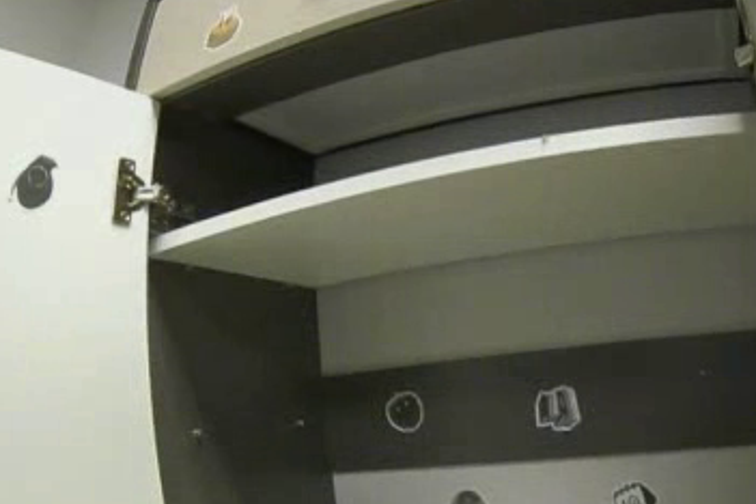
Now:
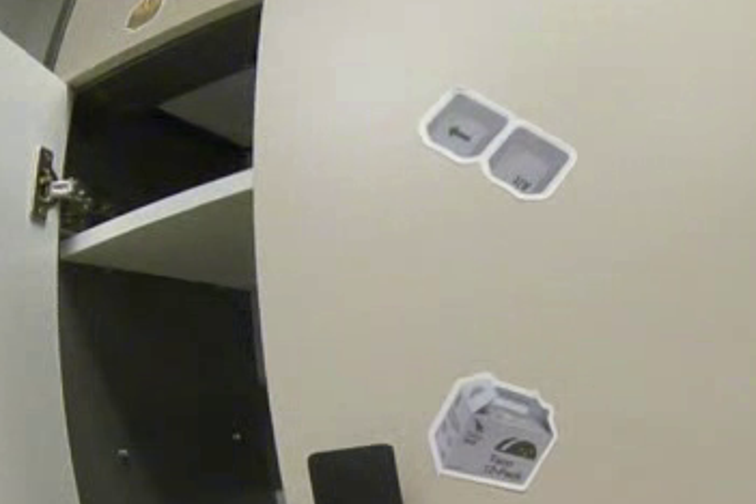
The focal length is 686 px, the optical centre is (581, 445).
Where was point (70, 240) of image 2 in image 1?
[156, 239]
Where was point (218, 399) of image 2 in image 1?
[284, 390]
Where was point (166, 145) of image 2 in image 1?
[247, 151]
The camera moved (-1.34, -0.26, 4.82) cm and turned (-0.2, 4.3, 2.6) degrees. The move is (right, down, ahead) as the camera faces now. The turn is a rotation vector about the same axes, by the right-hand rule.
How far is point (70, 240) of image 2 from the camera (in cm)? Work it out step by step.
In image 1: (156, 239)
Lens distortion: too large to triangulate
Depth by eye ≈ 37.6 cm
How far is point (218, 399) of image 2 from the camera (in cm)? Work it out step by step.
In image 1: (284, 390)
Lens distortion: too large to triangulate
Depth by eye ≈ 58.6 cm
